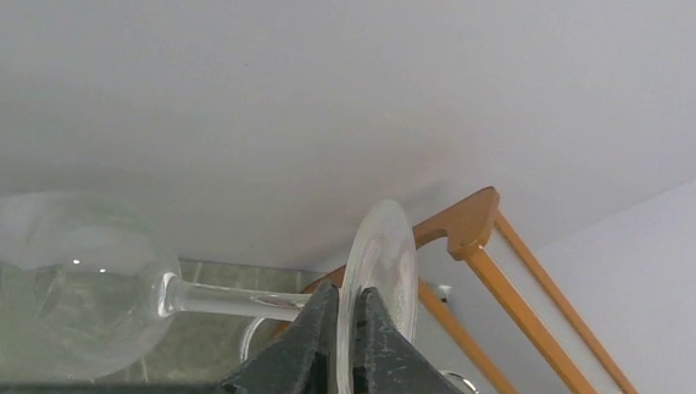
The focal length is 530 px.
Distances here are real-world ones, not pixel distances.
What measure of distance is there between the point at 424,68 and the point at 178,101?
186 mm

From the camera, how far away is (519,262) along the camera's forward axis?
1.736ft

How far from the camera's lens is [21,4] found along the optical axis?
0.295 metres

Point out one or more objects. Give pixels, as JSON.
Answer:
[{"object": "wine glass", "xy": [31, 281]}]

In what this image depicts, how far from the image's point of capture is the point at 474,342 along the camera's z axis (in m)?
0.640

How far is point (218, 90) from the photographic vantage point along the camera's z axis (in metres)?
0.386

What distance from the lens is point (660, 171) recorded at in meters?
0.680

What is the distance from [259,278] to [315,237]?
90 mm

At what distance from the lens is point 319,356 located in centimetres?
9.0

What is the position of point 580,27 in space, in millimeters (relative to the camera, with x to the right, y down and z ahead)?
(182, -132, 409)

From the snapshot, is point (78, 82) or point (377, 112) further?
point (377, 112)

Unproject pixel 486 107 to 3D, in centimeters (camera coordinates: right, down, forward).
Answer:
(12.7, -8.1, 48.1)

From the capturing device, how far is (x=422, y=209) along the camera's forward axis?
2.095 ft

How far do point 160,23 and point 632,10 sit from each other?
34.4cm

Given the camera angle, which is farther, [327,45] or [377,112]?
[377,112]

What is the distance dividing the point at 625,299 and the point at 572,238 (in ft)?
0.413

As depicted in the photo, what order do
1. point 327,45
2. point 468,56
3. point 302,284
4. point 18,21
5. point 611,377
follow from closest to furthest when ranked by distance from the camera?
point 18,21 < point 327,45 < point 468,56 < point 611,377 < point 302,284

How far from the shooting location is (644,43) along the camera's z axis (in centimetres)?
44.1
